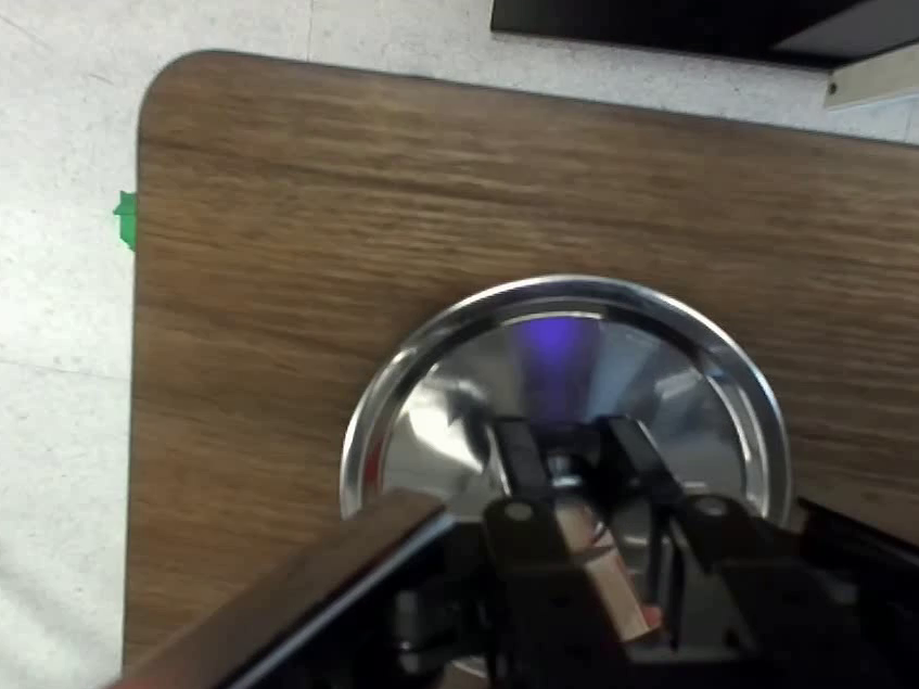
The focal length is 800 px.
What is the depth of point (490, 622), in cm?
11.6
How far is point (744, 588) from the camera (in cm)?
10.3
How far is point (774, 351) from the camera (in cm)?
16.3
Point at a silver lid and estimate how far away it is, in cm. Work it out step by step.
Position in the image: (561, 348)
Opposite edges: (364, 394), (775, 402)
Apparent size = sqrt((775 - 364)^2 + (402 - 394)^2) = 411 px
Actual size ≈ 8.4 cm
Distance = focal length * actual size / apparent size = 800 * 8.4 / 411 = 16.4 cm
